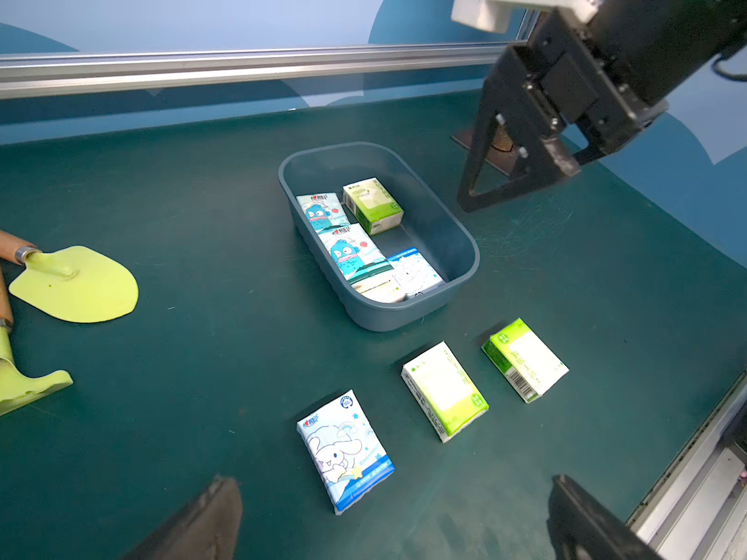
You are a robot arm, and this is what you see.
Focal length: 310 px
Operator: If the blue-white pack near x=346, y=451 were knocked directly away from the end lime pack near x=524, y=361, would it slide toward the left or right edge of the picture?
Robot: Left.
Operator: Would light from a torch held at the end lime pack near x=524, y=361 have to travel right or left across the picture to reach the blue-white pack near x=346, y=451?
Robot: Left.
